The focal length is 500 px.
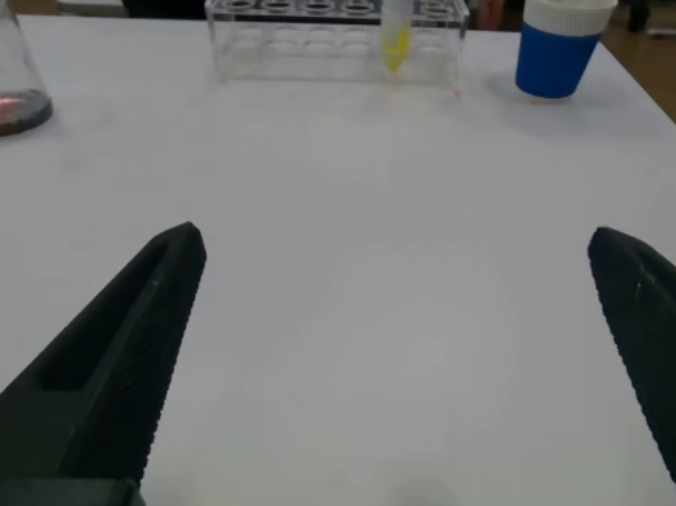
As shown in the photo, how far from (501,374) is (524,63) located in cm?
33.9

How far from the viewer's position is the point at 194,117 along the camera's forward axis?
454mm

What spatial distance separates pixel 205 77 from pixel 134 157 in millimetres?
151

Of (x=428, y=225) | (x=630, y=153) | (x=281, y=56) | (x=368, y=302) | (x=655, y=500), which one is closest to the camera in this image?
(x=655, y=500)

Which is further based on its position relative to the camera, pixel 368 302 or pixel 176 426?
pixel 368 302

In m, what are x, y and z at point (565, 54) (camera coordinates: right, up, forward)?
(0.204, 0.177, 0.439)

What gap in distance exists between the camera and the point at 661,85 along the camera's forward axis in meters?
2.170

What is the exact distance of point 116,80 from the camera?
50.7 cm

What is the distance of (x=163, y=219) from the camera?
350mm

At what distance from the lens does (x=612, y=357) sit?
0.263 metres

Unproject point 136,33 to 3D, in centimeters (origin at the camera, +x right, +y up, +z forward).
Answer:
(-23.6, 25.8, 59.8)

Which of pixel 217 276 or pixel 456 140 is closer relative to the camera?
pixel 217 276

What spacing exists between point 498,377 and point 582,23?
0.332 m

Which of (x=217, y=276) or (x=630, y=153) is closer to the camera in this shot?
(x=217, y=276)

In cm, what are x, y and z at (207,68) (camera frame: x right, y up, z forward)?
(-13.5, 19.2, 52.8)

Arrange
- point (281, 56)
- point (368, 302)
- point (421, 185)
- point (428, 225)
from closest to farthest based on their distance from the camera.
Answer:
point (368, 302)
point (428, 225)
point (421, 185)
point (281, 56)

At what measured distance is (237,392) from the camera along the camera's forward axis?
9.83 inches

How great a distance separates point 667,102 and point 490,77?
203.1 centimetres

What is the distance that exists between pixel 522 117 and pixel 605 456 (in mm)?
324

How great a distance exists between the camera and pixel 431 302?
293 mm

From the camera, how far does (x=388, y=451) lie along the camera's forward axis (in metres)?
0.227

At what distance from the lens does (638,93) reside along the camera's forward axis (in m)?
0.492

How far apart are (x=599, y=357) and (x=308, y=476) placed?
0.167 m
